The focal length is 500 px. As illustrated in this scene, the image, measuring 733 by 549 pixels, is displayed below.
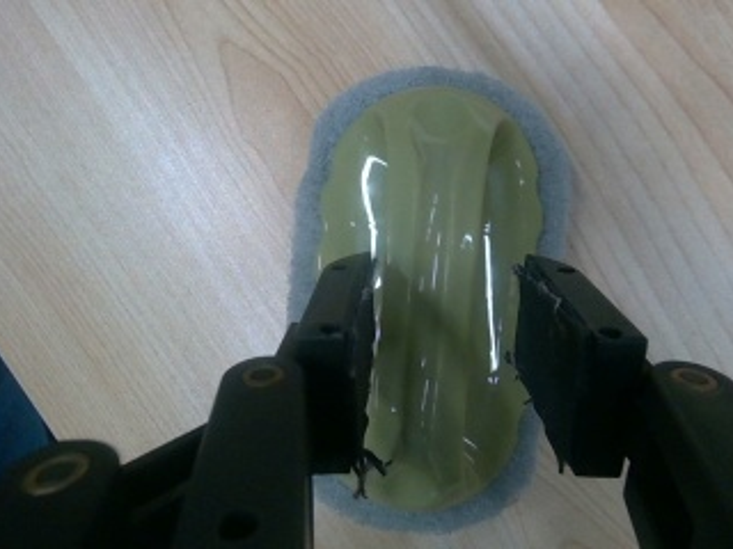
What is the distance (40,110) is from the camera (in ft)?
0.57

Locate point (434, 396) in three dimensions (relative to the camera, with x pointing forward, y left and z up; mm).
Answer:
(127, -18, -31)

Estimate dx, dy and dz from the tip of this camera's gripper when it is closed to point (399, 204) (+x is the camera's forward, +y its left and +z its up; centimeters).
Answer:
(1.2, 0.8, 2.4)

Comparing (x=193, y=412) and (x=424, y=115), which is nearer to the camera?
(x=424, y=115)

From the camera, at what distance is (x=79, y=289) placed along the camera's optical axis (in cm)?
17.7

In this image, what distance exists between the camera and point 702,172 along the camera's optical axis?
0.510 feet

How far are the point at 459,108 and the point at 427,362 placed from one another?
6.5 cm

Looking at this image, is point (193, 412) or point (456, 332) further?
point (193, 412)

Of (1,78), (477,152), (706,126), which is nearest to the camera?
(477,152)

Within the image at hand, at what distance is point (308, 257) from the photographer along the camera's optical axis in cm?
16.5

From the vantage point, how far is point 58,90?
0.572ft

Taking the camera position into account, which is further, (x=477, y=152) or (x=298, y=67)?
(x=298, y=67)

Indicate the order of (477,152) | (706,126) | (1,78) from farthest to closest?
1. (1,78)
2. (706,126)
3. (477,152)

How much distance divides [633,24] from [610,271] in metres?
0.08

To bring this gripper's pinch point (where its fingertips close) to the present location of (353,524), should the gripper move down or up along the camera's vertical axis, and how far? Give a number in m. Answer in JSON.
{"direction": "down", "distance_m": 0.079}

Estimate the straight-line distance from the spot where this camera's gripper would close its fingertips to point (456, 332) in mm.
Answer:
18

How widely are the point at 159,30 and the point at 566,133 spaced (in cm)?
14.0

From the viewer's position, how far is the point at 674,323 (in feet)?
0.52

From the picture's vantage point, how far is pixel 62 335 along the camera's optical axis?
0.18 m

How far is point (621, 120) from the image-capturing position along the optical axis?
6.19 inches

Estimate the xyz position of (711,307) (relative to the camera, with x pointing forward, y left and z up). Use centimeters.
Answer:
(15.7, -11.4, -1.1)

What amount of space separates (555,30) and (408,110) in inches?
2.85

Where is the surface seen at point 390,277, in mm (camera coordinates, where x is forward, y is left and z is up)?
(126, -6, -1)

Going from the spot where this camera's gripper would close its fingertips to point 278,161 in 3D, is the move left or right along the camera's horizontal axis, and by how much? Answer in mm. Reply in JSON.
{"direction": "left", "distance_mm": 45}

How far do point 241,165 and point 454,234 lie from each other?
8.4cm

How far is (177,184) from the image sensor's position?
17.2 centimetres

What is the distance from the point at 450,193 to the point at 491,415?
62 mm
